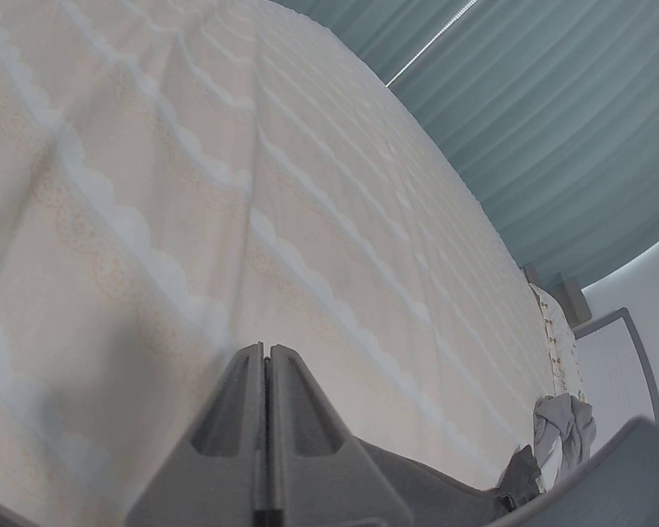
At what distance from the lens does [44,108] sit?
0.077 m

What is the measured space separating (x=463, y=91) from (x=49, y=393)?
1.524m

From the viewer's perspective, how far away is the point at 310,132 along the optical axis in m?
0.266

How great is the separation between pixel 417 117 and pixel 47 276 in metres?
1.468

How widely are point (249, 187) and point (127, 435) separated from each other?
0.148 m

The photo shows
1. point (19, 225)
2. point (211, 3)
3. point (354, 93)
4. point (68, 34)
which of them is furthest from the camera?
point (354, 93)

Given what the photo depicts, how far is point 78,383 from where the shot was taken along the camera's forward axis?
0.069m

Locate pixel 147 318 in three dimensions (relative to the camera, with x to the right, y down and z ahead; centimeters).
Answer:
(-7.5, 2.6, 9.7)

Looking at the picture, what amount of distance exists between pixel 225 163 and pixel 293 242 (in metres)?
0.071

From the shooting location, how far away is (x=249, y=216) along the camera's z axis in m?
0.155

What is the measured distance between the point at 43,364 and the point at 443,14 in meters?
1.564

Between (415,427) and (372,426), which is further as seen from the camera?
(415,427)

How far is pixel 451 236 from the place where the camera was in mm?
478

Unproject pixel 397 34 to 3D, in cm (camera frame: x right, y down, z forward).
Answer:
(38.3, -104.6, 100.4)

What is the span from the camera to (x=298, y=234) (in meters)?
0.186

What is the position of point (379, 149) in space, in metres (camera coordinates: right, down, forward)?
(0.084, -0.175, 0.405)

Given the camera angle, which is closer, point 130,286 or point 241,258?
point 130,286

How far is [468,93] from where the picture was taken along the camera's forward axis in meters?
1.081

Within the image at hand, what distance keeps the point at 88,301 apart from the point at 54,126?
0.316 feet

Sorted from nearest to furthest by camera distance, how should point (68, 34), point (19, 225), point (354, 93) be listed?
point (19, 225) < point (68, 34) < point (354, 93)

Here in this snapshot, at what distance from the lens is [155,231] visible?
11.2cm

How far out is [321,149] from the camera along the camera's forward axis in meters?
0.267

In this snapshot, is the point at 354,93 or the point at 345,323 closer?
the point at 345,323
